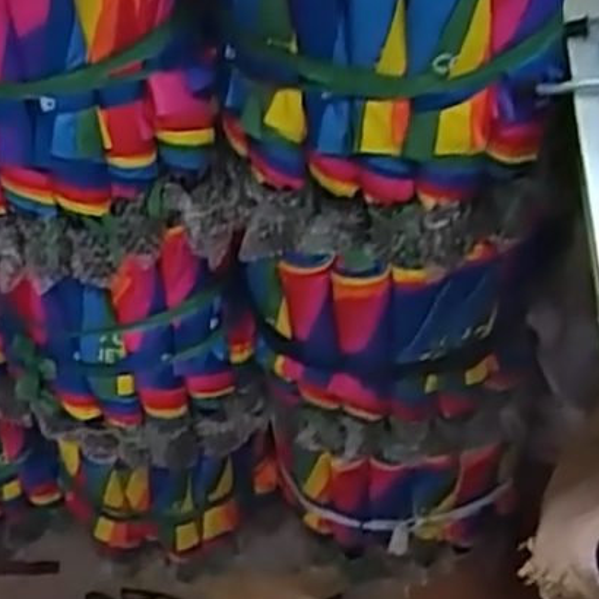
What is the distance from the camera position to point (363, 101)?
0.691 meters

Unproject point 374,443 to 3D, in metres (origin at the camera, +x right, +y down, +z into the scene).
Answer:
(0.082, 0.158, 1.009)

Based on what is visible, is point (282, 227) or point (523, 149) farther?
point (282, 227)

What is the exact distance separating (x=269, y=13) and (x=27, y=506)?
2.803 ft

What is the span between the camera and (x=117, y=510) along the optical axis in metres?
1.147

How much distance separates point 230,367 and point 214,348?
0.128ft

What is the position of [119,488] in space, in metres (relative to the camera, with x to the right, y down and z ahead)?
(-0.217, 0.228, 1.101)

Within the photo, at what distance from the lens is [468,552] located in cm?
119.3

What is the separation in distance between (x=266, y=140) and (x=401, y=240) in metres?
0.141

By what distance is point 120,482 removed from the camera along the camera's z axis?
1082 mm

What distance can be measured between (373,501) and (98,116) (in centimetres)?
58.2

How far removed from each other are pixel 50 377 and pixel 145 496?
0.787 ft

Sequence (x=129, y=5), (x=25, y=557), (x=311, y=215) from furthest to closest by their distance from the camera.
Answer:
(x=25, y=557)
(x=311, y=215)
(x=129, y=5)

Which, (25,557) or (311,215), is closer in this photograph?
(311,215)

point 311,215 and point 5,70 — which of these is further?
point 311,215

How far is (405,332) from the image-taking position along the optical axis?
2.804 ft

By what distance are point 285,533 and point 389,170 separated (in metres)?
0.675

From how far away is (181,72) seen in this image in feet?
2.401

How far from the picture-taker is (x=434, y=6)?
61.8 cm

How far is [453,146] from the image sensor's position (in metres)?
0.699

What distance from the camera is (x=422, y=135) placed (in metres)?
0.699

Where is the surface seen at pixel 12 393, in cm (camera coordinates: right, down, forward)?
(-34.0, 11.2, 108.5)

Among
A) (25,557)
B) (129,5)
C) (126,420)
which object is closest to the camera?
(129,5)
